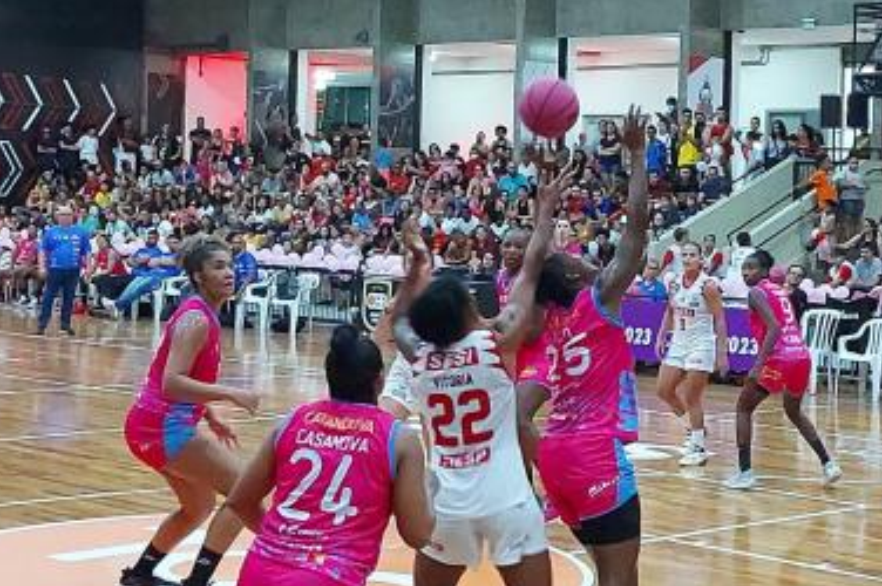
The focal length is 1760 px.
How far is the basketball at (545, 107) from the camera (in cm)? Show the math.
Edge pixels: (549, 75), (549, 139)
Physical size ≈ 24.8 cm
Size in pixels = 139 - 75 = 64 px
Distance = focal length × physical size / size in pixels = 1760 × 24.8 / 64 = 682.0 cm
